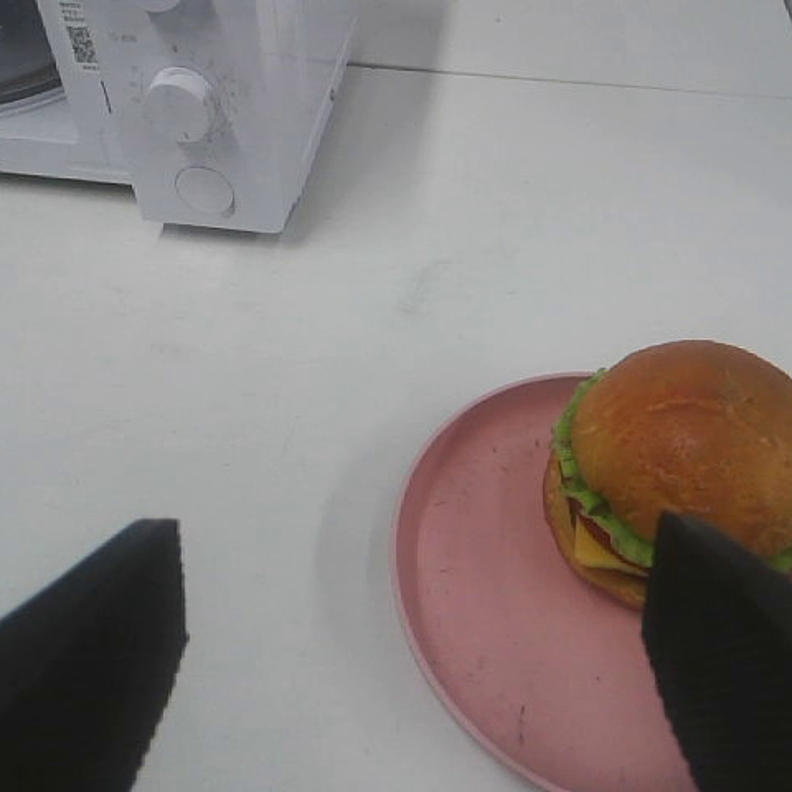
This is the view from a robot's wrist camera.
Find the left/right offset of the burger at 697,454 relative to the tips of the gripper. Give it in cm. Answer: Right 11.2 centimetres.
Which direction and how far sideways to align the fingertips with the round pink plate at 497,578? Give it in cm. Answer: Right 4.3 centimetres.
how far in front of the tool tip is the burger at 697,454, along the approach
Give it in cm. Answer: Approx. 17.9 centimetres.
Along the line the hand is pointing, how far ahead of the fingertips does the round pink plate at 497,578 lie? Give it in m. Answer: Approx. 0.221 metres.
